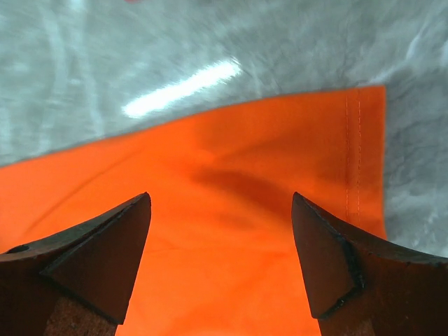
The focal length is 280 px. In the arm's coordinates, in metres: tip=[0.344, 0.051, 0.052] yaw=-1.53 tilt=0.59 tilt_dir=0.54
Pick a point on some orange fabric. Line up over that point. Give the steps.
Orange fabric: at (221, 171)
Going straight down, the gripper lands at: (239, 174)
Error right in the image ≈ -0.013 m
Error up in the image ≈ 0.002 m
Image right, in the arm's axes = (cos(yaw), sin(yaw)) = (cos(-1.53), sin(-1.53)) = (0.041, -0.999)
Image up, in the arm's axes = (-sin(yaw), cos(yaw)) = (0.999, 0.041)
Move = error right · image right + error up · image up = -0.013 · (0.041, -0.999) + 0.002 · (0.999, 0.041) = (0.001, 0.013) m
New position = tip + move = (0.344, 0.051) + (0.001, 0.013) = (0.345, 0.064) m
Distance to move = √(0.001² + 0.013²) = 0.013 m
Lined up to begin with (within 0.02 m)? 0.013 < 0.02, so yes
